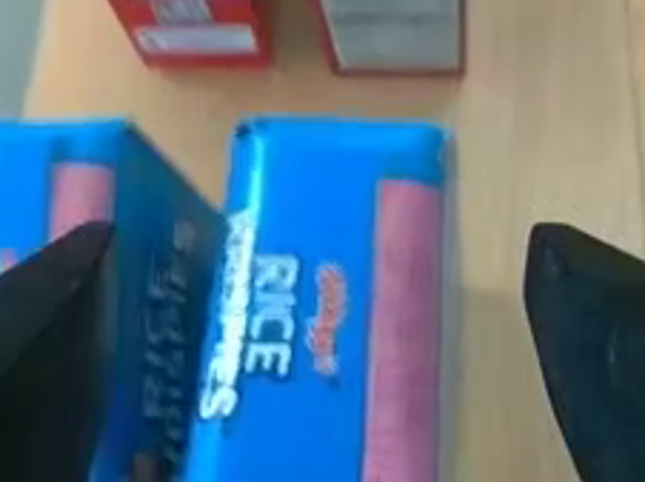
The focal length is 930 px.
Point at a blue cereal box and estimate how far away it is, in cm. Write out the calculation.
Position in the image: (318, 403)
Edges: (202, 345), (439, 359)
Span in pixels = √((439 − 202)² + (359 − 345)²) = 237 px
Physical span ≈ 3.8 cm
Depth = focal length × physical span ÷ span in pixels = 930 × 3.8 ÷ 237 = 14.9 cm
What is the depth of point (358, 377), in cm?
14.1
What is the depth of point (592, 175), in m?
0.27
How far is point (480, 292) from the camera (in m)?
0.26
